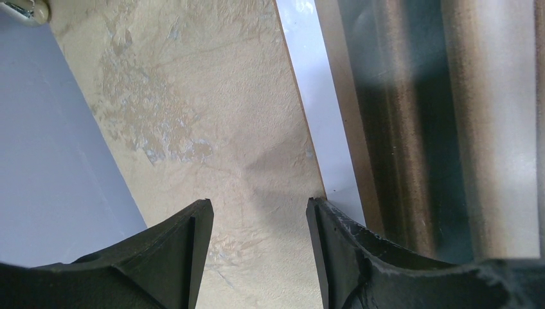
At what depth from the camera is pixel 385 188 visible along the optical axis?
128 millimetres

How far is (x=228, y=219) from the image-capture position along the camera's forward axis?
19.4 cm

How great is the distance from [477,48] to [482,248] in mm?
81

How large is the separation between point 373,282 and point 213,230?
163 millimetres

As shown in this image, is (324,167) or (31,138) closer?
(324,167)

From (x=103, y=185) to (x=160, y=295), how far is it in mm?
216

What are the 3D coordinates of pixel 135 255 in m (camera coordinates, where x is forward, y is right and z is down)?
(0.074, -0.038, 0.026)

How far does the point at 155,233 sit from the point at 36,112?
21.5 cm

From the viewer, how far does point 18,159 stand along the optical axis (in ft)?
0.701

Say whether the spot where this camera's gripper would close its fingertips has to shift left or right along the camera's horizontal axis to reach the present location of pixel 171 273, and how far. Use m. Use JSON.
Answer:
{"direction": "left", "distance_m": 0.027}

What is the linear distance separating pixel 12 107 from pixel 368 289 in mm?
284

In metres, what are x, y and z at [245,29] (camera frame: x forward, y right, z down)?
(0.140, -0.016, -0.065)

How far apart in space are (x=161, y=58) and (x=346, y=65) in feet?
0.395

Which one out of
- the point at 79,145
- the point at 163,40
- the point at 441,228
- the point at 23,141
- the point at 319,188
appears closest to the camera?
the point at 441,228

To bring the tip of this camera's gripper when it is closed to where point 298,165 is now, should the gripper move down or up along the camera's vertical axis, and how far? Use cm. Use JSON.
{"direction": "up", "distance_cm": 2.0}

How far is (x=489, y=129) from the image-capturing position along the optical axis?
0.101 meters

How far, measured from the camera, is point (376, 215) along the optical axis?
0.135m

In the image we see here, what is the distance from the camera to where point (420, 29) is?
4.01 inches

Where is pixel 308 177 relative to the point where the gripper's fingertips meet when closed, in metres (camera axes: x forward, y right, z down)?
(0.002, 0.025, -0.014)

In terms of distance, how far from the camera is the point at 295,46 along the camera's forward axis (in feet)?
0.421

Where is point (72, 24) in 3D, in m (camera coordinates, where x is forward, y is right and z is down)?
(0.211, -0.158, -0.102)

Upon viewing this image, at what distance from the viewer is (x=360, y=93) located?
12.0 centimetres

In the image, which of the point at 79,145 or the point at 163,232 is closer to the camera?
the point at 163,232

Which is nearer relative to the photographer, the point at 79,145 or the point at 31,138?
the point at 31,138

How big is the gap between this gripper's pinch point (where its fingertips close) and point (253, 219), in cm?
3.8

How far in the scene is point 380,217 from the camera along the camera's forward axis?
0.134 meters

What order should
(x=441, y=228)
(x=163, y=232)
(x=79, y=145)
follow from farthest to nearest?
(x=79, y=145), (x=441, y=228), (x=163, y=232)
